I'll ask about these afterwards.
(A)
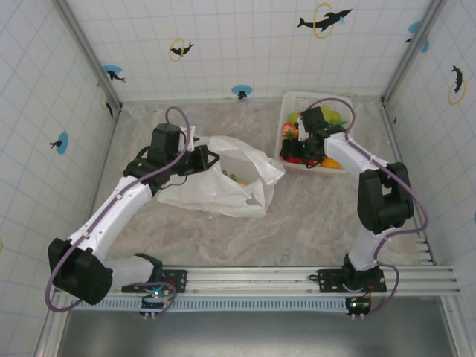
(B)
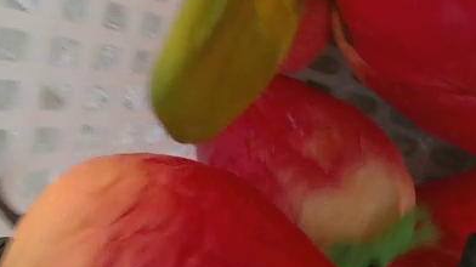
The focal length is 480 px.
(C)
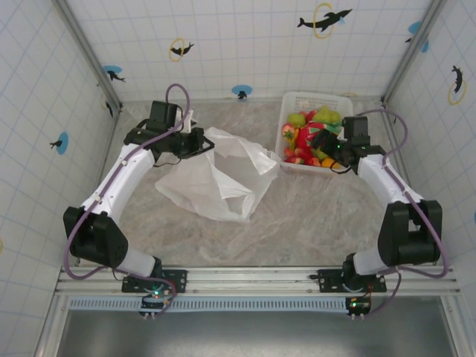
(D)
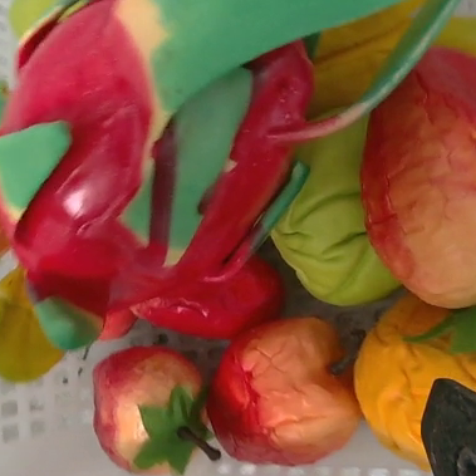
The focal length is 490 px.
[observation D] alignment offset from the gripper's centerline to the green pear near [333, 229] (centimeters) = 4.8 right and 0.4 up
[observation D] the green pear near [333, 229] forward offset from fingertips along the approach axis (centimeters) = 7.1
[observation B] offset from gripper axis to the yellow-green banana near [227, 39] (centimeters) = 0.3 left and 4.4 up
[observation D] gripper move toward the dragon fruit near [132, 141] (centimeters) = 1.2 left, 4.1 up and 4.0 forward
